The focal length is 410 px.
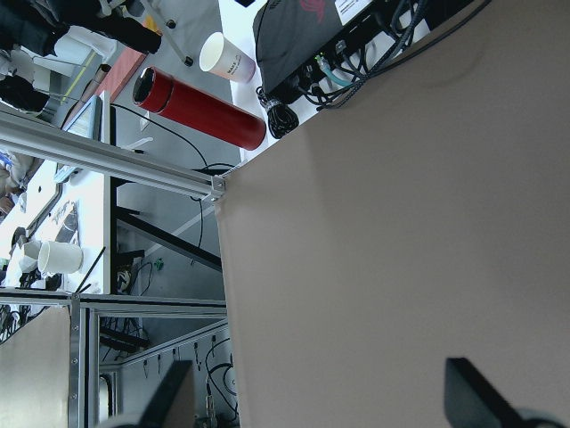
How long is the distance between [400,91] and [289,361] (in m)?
0.371

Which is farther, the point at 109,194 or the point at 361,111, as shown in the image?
the point at 109,194

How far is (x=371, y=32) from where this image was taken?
0.603 meters

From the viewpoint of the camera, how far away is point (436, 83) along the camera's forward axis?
0.481 meters

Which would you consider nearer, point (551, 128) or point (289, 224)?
point (551, 128)

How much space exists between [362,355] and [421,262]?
12.6 cm

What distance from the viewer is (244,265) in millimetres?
644

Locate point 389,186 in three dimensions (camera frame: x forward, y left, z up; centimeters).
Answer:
(49.7, -12.5, 3.6)

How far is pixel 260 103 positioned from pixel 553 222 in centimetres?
55.4

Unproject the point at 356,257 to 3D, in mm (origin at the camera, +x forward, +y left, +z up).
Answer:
(506, -87, -50)

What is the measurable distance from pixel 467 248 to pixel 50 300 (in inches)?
43.01

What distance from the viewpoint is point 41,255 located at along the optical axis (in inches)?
50.19

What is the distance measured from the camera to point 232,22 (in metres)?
0.935

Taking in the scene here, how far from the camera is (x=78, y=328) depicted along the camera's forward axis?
3.441 ft

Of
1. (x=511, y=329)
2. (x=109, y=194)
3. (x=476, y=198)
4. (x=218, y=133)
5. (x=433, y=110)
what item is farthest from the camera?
(x=109, y=194)

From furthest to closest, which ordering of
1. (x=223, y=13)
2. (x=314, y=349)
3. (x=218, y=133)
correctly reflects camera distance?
(x=223, y=13) > (x=218, y=133) > (x=314, y=349)

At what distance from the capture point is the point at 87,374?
40.08 inches

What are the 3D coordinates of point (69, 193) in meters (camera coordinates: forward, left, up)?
(1.535, 0.802, 0.087)

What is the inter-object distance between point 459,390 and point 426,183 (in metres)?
0.369

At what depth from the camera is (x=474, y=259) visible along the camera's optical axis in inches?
16.24

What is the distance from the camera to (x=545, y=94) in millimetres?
398

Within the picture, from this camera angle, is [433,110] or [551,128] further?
[433,110]

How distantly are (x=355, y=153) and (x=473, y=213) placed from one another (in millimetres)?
175
